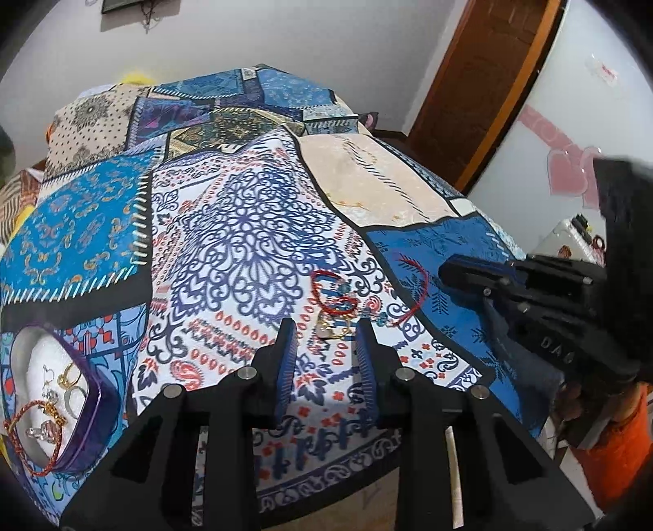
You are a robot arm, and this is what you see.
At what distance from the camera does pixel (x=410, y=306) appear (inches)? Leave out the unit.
5.8

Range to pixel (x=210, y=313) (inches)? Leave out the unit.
4.6

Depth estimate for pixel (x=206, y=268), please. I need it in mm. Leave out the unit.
128

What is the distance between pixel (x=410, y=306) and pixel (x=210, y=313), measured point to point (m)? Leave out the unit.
0.115

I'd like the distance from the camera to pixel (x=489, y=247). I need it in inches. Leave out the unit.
9.3

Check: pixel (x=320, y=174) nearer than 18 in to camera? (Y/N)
Y.

